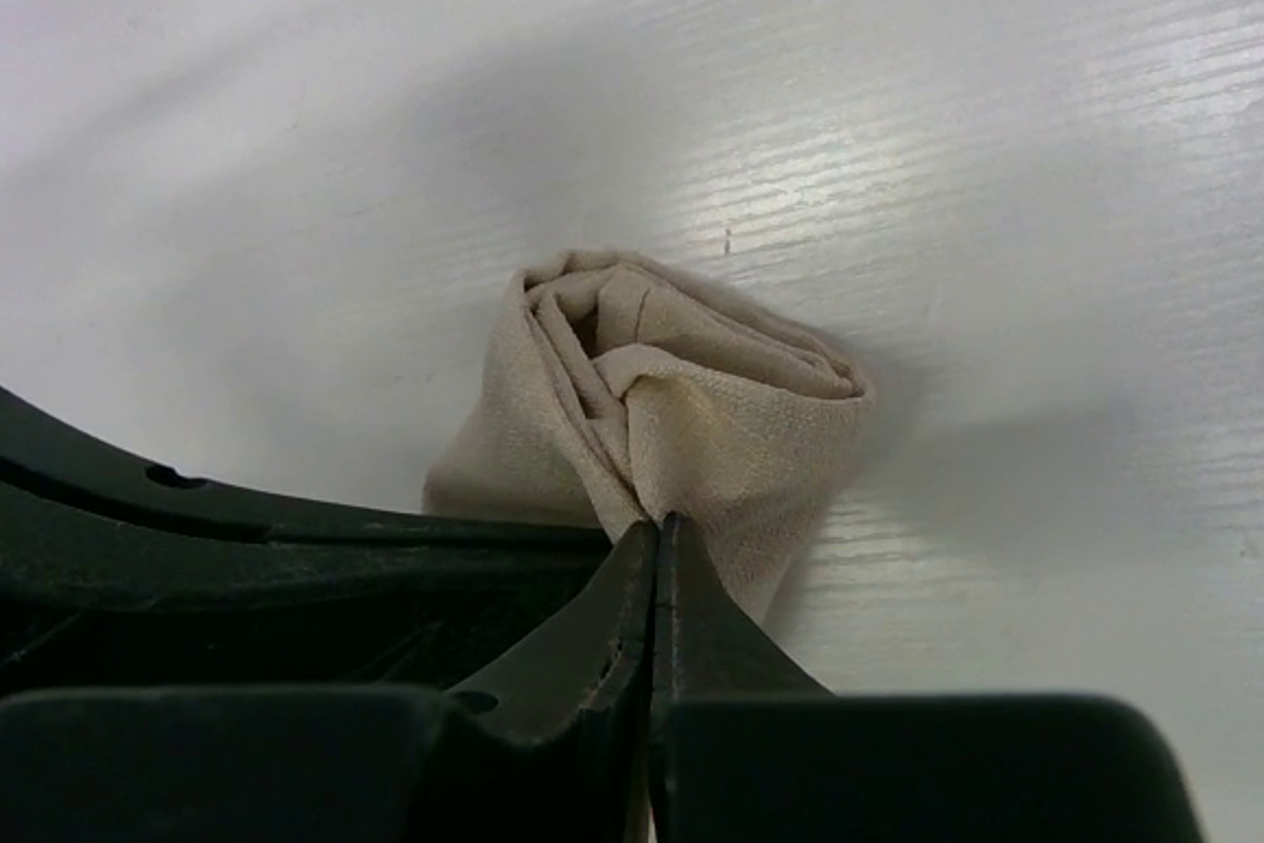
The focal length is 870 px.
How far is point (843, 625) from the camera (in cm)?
19.0
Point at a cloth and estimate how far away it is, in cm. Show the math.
Position in the image: (642, 396)
Edge pixels: (485, 365), (828, 500)
Apparent size = √((828 − 485)² + (500 − 365)²) = 369 px
Physical size ≈ 7.1 cm
Distance from the camera = focal length × physical size / apparent size = 870 × 7.1 / 369 = 16.7 cm
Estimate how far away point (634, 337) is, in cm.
17.1
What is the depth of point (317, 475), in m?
0.241
